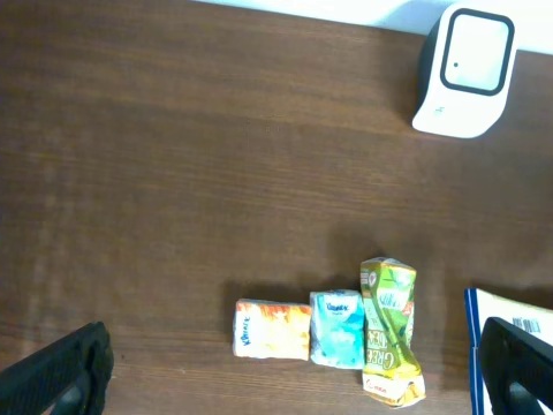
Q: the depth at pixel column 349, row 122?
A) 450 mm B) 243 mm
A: A)
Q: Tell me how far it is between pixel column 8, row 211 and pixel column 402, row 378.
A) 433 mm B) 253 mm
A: A)
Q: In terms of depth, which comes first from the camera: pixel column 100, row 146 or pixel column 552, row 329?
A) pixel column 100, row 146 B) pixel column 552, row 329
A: B)
